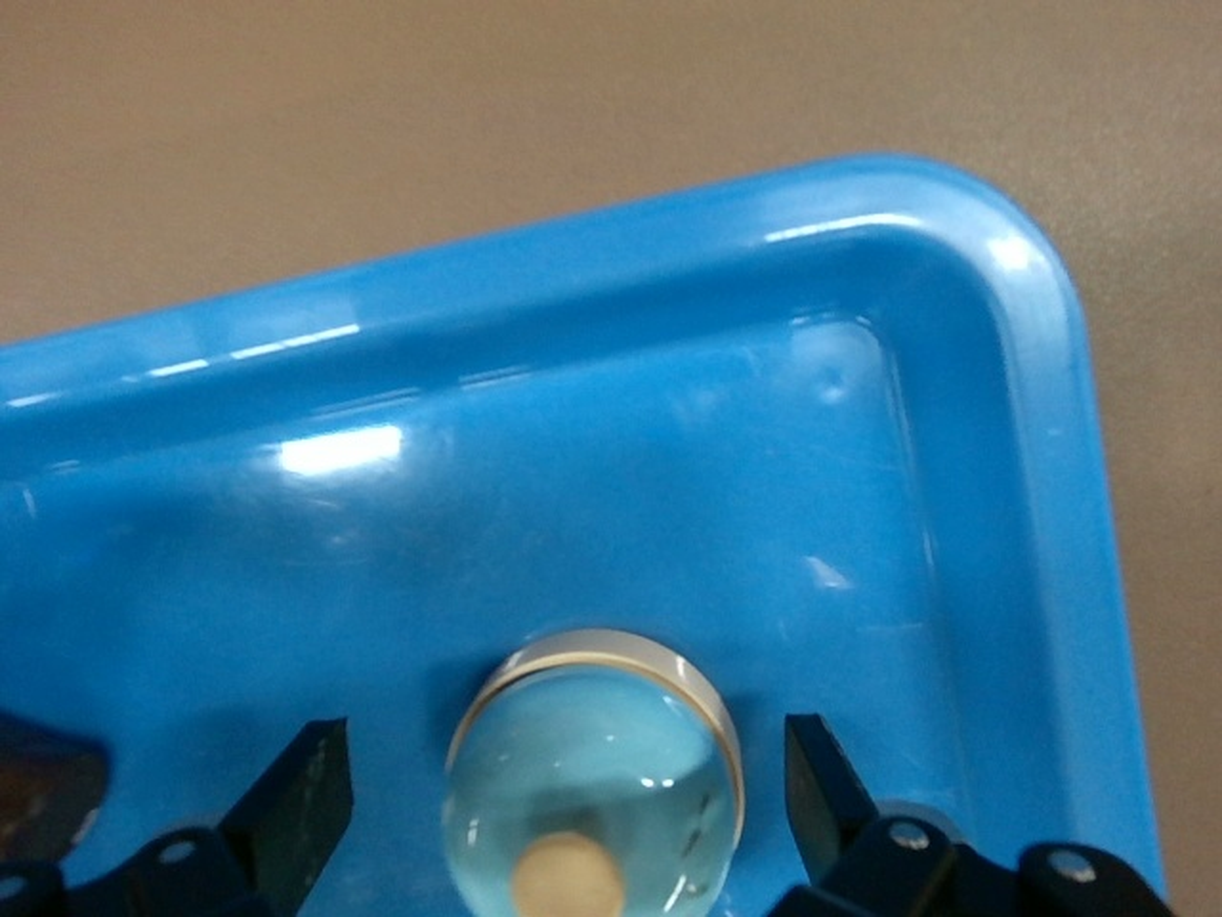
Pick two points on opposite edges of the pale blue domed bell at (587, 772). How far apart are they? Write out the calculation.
Real span ≈ 6.0 cm
Opposite edges: (445, 772), (741, 772)
Span in the image = 741 − 445 = 296 px
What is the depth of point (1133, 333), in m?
0.152
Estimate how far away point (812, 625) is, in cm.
16.2
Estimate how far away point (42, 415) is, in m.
0.141
